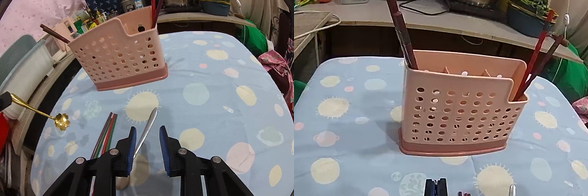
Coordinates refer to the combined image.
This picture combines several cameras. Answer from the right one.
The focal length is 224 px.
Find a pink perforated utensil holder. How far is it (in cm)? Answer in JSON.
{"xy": [461, 108], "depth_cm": 29.4}
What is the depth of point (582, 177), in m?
0.360
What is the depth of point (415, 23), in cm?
68.4
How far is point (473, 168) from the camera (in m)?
0.343
